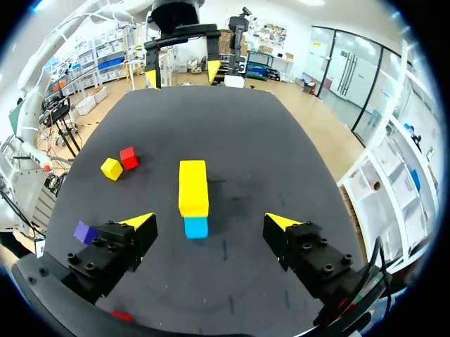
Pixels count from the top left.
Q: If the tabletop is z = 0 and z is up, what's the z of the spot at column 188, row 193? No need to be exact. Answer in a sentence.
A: It's 9cm up.
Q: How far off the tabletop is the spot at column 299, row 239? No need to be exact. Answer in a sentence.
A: It's 15cm up.
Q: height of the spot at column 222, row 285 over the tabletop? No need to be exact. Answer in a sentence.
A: It's 0cm up.
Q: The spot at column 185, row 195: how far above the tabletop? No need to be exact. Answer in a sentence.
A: It's 9cm up.
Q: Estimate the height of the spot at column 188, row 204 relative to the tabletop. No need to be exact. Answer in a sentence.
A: Its height is 9cm.
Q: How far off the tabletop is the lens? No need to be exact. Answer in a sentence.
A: The camera is at 22cm.
